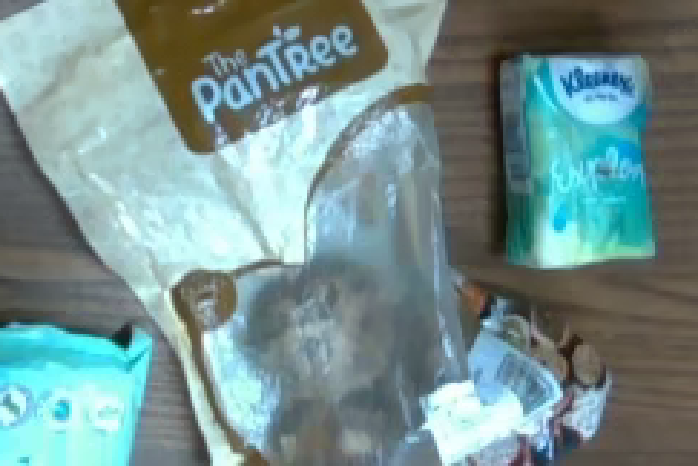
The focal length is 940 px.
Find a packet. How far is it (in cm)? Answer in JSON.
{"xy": [573, 96], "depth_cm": 32.3}
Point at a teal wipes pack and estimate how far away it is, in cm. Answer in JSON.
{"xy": [24, 392], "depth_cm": 29.3}
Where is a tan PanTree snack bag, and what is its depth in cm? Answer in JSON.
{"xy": [208, 76], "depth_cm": 28.5}
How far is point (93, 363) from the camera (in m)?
0.30
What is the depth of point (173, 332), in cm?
32.2
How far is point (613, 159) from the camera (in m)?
0.33
